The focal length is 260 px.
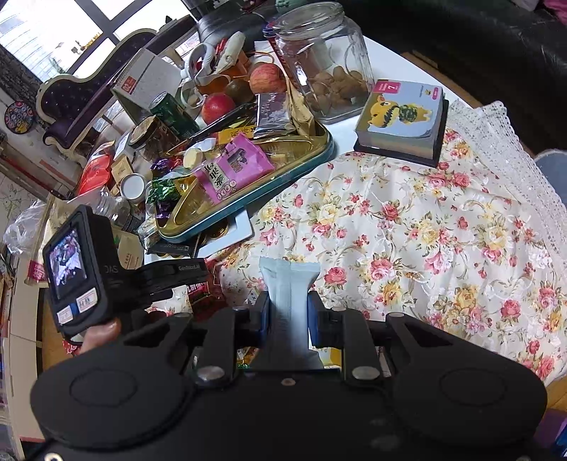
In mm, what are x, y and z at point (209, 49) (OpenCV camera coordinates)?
(-207, -471, 535)

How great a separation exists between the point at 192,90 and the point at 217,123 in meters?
0.257

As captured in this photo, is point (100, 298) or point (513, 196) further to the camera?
point (513, 196)

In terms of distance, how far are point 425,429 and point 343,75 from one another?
0.410 meters

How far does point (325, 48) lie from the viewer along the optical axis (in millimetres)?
295

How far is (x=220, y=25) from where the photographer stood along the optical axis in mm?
806

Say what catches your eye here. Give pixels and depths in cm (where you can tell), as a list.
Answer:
- window [53,32]
- pale packet [288,279]: 13.3 cm

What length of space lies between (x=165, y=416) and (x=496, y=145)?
0.418m

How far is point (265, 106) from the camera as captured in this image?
0.395 m

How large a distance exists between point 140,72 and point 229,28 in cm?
45.4

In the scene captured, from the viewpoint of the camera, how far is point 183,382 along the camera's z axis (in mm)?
50

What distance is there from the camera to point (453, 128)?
308 millimetres

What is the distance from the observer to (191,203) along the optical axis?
14.62 inches

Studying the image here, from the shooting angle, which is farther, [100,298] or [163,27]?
[163,27]

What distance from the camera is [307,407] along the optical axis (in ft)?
0.153

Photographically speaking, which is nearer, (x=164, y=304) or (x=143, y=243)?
(x=164, y=304)

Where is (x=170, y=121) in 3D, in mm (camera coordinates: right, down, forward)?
(-244, -229, 466)

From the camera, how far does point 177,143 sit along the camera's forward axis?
49.0 centimetres
